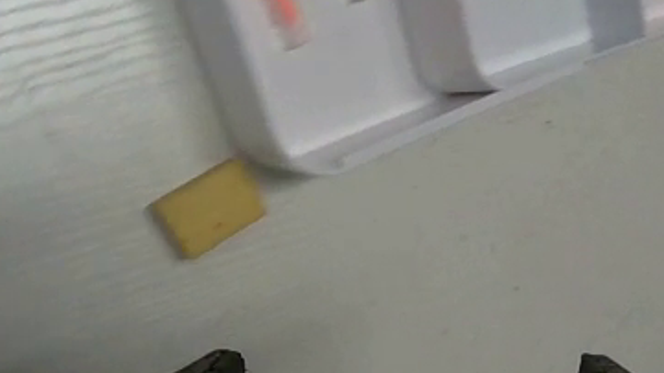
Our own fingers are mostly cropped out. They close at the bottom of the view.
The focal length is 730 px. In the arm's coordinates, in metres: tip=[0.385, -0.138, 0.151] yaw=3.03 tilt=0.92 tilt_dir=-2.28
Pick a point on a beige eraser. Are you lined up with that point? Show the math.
Beige eraser: at (216, 206)
Going straight down, the gripper lands at: (196, 284)
Gap right in the picture ≈ 0.004 m
Gap up in the picture ≈ 0.029 m
Picture right, in the arm's axes = (cos(yaw), sin(yaw)) = (cos(3.03), sin(3.03)) = (-0.994, 0.111)
Picture up, in the arm's axes = (-sin(yaw), cos(yaw)) = (-0.111, -0.994)
Move = gap right · picture right + gap up · picture up = 0.004 · (-0.994, 0.111) + 0.029 · (-0.111, -0.994) = (-0.007, -0.028) m
Target = tip + move = (0.385, -0.138) + (-0.007, -0.028) = (0.378, -0.166) m
Length of the move = √((-0.007)² + (-0.028)²) = 0.029 m
Lined up (within 0.02 m)? 0.029 ≥ 0.02, so no
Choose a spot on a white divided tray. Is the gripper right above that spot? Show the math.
White divided tray: at (453, 33)
Going straight down, the gripper lands at: (196, 284)
Gap right in the picture ≈ 0.087 m
Gap up in the picture ≈ 0.089 m
Picture right, in the arm's axes = (cos(yaw), sin(yaw)) = (cos(3.03), sin(3.03)) = (-0.994, 0.111)
Picture up, in the arm's axes = (-sin(yaw), cos(yaw)) = (-0.111, -0.994)
Move = gap right · picture right + gap up · picture up = 0.087 · (-0.994, 0.111) + 0.089 · (-0.111, -0.994) = (-0.096, -0.079) m
Target = tip + move = (0.385, -0.138) + (-0.096, -0.079) = (0.289, -0.217) m
Length of the move = √((-0.096)² + (-0.079)²) = 0.124 m
Lined up (within 0.02 m)? 0.124 ≥ 0.02, so no
